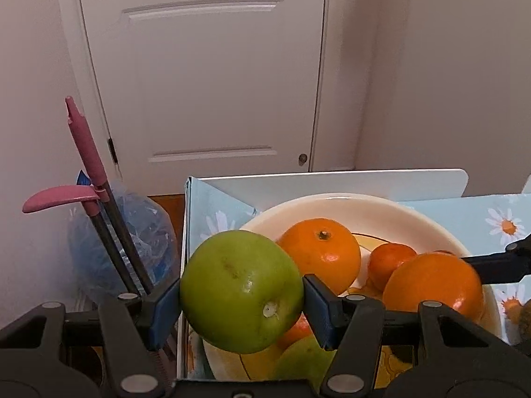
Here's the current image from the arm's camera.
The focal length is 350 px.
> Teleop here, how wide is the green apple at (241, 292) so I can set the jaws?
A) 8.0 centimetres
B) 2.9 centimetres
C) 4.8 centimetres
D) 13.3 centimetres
C
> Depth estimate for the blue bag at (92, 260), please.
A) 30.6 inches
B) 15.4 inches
A
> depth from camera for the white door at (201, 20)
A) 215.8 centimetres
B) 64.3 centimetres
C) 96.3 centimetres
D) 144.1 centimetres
C
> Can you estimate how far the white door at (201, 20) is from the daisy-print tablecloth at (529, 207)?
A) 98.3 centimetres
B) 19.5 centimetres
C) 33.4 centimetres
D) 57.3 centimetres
A
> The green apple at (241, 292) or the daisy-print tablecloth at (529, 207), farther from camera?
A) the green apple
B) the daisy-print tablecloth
B
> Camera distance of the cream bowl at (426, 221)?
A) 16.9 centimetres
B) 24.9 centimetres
B
